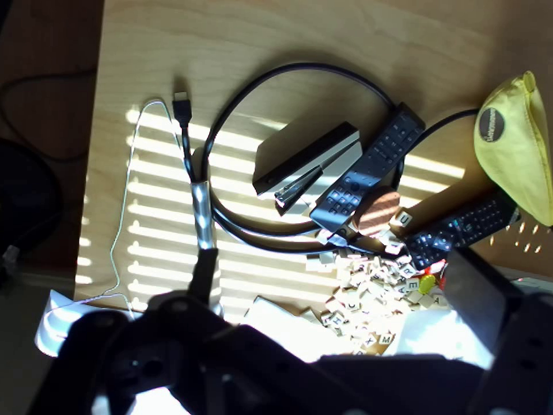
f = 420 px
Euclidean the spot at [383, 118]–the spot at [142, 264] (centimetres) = 36.2
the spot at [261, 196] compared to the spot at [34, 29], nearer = spot at [261, 196]
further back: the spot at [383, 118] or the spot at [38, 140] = spot at [38, 140]
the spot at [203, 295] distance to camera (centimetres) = 12.3
